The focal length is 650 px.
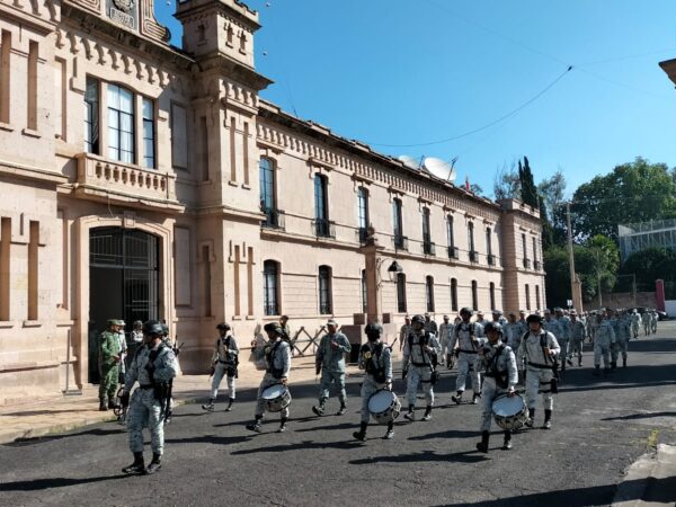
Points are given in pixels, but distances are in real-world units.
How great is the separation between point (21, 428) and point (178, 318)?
8883mm

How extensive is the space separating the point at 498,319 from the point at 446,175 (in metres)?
24.5

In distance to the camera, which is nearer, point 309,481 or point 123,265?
point 309,481

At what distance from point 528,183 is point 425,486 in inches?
2678

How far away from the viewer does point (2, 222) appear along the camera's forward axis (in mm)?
13654

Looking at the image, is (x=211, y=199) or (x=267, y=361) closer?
(x=267, y=361)

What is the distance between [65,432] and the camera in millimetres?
10776

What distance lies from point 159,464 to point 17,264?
7866 millimetres

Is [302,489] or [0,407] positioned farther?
[0,407]

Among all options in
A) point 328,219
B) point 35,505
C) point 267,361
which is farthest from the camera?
point 328,219

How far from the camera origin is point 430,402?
11771 millimetres

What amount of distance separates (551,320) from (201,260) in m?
11.0

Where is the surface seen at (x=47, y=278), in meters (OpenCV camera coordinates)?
(-6.57, 0.57, 14.42)

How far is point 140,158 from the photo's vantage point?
719 inches

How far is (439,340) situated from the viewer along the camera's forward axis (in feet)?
78.2

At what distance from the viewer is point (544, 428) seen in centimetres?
1061

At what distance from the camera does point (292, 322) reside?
24365mm

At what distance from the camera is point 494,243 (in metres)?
46.0

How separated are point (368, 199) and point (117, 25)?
15.9 m

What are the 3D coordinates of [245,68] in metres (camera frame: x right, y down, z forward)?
(-3.01, -5.99, 20.90)

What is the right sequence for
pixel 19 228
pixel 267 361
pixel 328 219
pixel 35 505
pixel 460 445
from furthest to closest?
pixel 328 219 → pixel 19 228 → pixel 267 361 → pixel 460 445 → pixel 35 505

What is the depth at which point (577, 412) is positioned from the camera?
12.2 meters

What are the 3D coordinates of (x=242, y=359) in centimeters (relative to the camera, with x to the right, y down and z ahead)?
(-303, 339, 2060)
